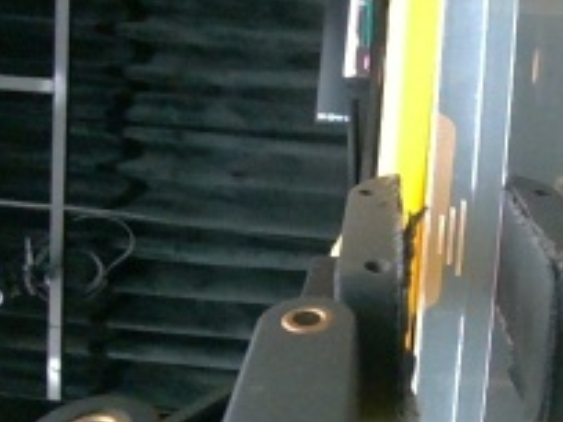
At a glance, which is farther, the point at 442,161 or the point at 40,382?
the point at 40,382

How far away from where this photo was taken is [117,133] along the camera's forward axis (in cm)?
207.9

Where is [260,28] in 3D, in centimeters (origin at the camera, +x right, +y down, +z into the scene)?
(-6.1, -59.1, 196.7)

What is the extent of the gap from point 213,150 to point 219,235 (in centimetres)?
28.7

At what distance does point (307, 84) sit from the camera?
1967 mm

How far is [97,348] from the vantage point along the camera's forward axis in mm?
2181

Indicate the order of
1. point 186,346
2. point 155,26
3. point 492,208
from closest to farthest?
point 492,208 < point 155,26 < point 186,346

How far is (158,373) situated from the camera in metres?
2.167

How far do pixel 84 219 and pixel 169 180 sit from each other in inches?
12.21

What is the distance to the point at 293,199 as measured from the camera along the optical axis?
2025 mm

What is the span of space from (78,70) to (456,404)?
2149mm

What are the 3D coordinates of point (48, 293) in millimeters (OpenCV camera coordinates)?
(-741, 267, 2139)

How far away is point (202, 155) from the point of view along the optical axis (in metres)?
2.052

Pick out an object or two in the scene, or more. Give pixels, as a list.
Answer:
- clear plastic drawer [473,133]

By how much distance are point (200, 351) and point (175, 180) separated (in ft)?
1.935

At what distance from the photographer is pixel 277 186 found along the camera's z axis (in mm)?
2024

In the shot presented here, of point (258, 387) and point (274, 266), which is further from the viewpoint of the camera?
point (274, 266)

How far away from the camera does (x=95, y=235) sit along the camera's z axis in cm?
213.7
